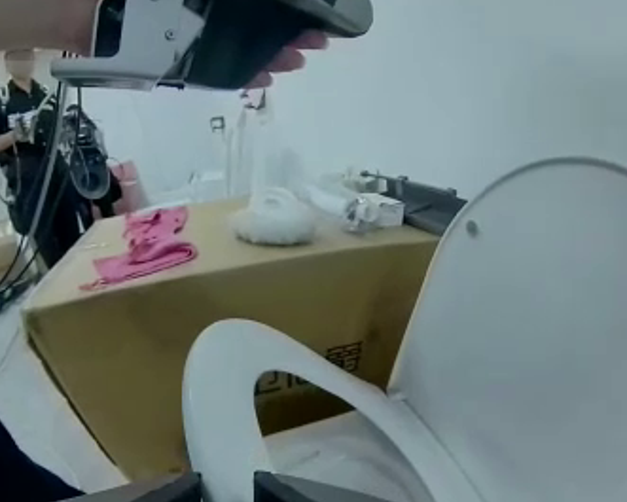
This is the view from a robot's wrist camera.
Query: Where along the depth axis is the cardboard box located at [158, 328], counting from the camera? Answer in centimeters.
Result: Roughly 35.2cm.
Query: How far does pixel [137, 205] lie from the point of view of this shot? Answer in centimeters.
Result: Roughly 278.4cm.
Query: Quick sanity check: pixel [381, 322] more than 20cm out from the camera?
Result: Yes.
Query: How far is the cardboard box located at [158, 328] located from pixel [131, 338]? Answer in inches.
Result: Roughly 1.7in.
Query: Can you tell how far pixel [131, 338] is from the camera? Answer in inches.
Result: Roughly 13.3in.
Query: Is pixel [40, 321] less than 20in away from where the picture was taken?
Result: Yes.
